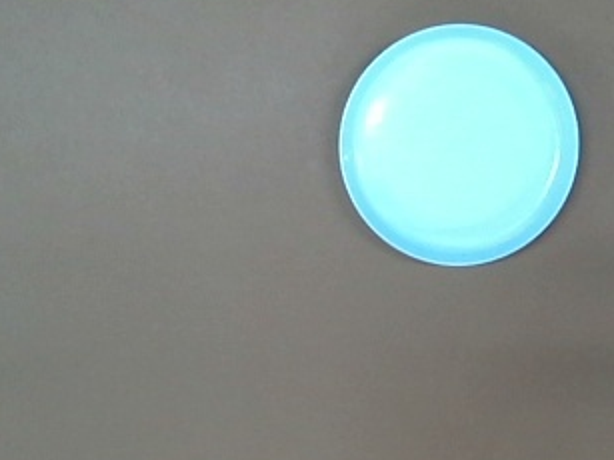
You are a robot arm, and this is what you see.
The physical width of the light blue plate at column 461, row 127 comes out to 185 mm.
